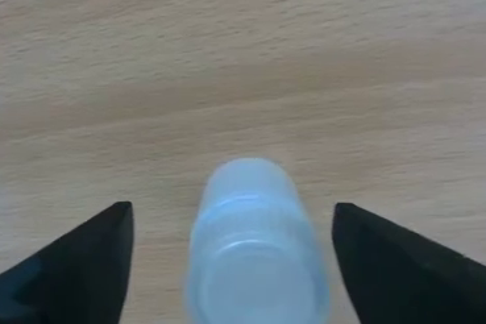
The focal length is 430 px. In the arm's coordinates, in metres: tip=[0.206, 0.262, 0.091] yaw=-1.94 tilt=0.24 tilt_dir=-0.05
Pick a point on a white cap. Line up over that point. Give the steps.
White cap: pixel (258, 291)
Going straight down, the gripper lands at: (235, 220)
Offset right in the image ≈ 0.005 m
Offset up in the image ≈ -0.009 m
Image right, in the arm's axes = (cos(yaw), sin(yaw)) = (cos(-1.94), sin(-1.94)) = (-0.361, -0.933)
Image up, in the arm's axes = (-sin(yaw), cos(yaw)) = (0.933, -0.361)
Move = offset right × image right + offset up × image up = 0.005 × (-0.361, -0.933) + (-0.009) × (0.933, -0.361) = (-0.010, -0.001) m
Target = tip + move = (0.206, 0.262) + (-0.010, -0.001) = (0.196, 0.261) m
Length of the move = √((-0.010)² + (-0.001)²) = 0.010 m
Already lined up (within 0.02 m)? 0.010 < 0.02, so yes
